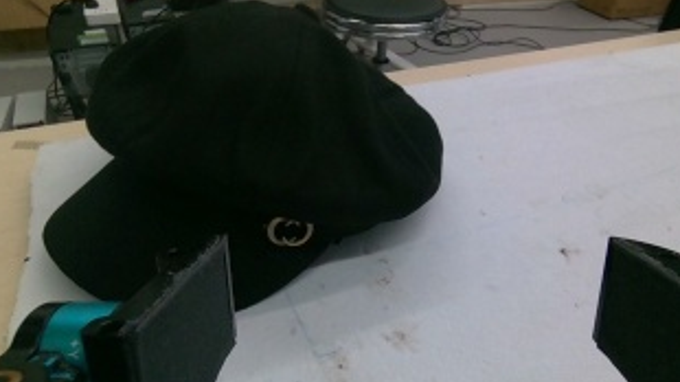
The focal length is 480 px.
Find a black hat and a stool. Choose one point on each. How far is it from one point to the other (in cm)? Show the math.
Black hat: at (273, 145), depth ≈ 23.7 cm
Stool: at (380, 12), depth ≈ 111.1 cm
Offset in the image plane ≈ 49.1 cm
Depth offset = 111.1 − 23.7 = 87.4 cm
Straight-line distance = √(offset in the image plane² + depth offset²) = √(49.1² + 87.4²) = 100.2 cm
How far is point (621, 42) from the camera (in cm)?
64.3
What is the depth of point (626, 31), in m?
2.568
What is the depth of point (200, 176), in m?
0.232
